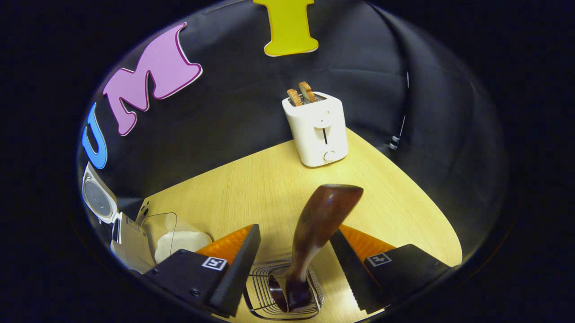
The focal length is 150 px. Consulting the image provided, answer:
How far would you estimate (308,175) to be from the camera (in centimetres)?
34.5

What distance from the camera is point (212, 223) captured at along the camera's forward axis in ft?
0.99

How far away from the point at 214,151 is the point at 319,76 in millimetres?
442

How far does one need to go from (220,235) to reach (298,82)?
0.50 metres

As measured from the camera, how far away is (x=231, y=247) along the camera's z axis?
0.298 feet

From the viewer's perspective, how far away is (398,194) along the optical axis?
0.717ft

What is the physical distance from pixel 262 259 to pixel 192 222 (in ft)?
0.85

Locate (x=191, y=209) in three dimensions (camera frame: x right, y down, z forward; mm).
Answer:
(-313, 159, 366)

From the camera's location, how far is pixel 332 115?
25.7cm

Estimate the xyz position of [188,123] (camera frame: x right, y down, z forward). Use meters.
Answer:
(-0.295, -0.143, 0.332)

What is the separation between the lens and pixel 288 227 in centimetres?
24.8

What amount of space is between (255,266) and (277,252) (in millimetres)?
53

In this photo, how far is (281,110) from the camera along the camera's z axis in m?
0.41

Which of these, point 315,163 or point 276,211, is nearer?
point 276,211

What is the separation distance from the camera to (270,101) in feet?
1.24

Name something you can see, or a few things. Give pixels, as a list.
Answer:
- wooden spoon (321, 220)
- wire chopstick holder (264, 296)

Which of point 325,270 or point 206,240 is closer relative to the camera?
point 325,270
